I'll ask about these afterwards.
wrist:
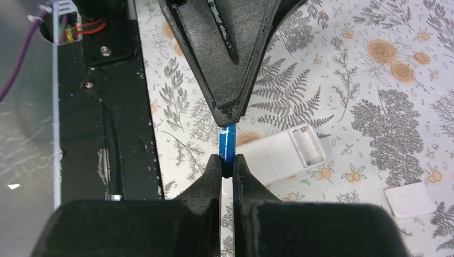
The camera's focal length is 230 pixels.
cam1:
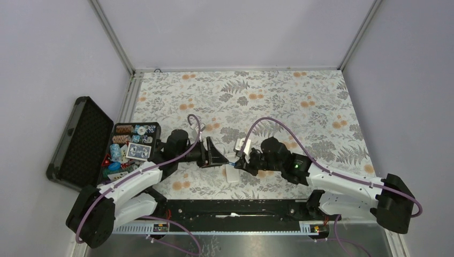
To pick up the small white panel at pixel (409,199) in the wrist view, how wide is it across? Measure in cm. 4.8 cm.
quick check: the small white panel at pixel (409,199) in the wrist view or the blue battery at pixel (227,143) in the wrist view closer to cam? The blue battery.
